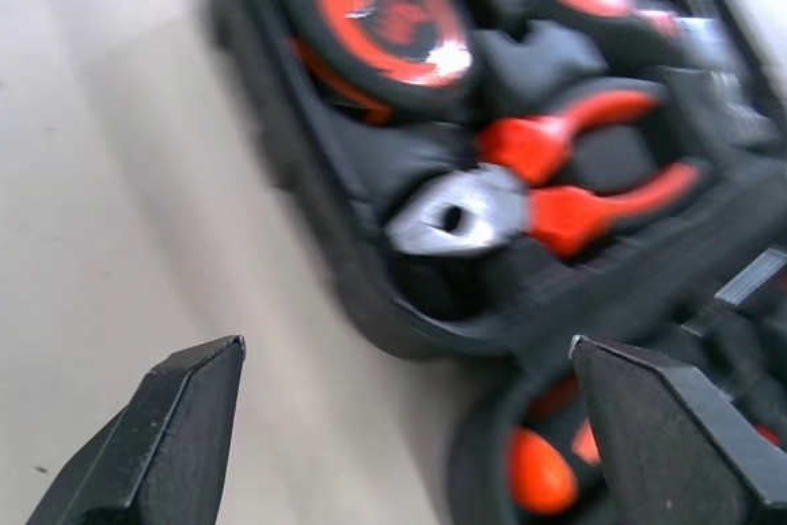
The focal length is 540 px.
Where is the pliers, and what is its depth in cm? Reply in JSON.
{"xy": [467, 213], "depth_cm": 14.3}
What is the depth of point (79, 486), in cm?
6.0
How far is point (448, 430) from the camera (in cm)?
15.1
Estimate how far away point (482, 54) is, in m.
0.17
